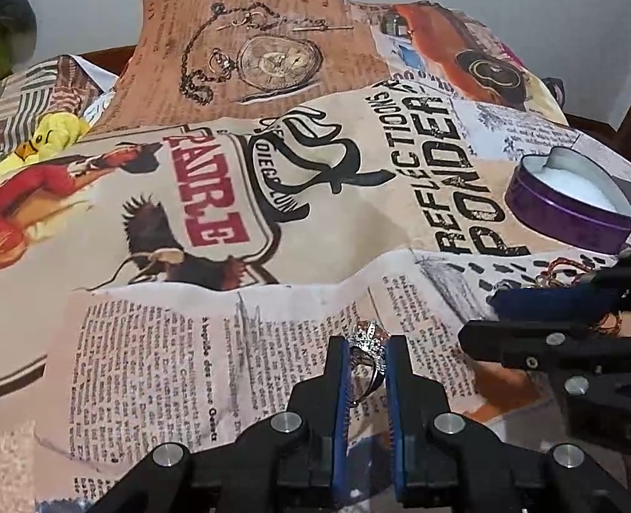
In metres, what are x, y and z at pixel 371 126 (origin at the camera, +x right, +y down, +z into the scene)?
(0.042, -0.102, 0.289)

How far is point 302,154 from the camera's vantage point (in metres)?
0.302

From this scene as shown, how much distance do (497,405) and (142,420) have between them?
148 mm

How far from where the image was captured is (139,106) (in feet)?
1.515

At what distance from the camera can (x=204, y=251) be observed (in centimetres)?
21.3

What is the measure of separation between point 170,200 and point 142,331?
0.099 m

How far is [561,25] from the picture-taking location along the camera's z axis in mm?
1268

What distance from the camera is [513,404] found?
13.8 cm

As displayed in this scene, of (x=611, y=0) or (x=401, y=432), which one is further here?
(x=611, y=0)

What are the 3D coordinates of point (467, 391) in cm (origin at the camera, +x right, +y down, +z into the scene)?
(6.2, 5.7, 14.5)

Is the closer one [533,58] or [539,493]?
[539,493]

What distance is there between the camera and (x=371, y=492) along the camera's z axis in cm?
11.4

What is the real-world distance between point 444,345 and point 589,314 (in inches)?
2.59

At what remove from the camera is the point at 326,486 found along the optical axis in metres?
0.063

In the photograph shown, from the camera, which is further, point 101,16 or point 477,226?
point 101,16

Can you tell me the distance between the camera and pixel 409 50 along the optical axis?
0.614 m

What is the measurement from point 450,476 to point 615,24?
7.179 feet

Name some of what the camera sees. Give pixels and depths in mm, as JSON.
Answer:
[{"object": "tin", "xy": [570, 205], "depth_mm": 210}, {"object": "printed bedspread", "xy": [307, 236], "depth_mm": 225}]
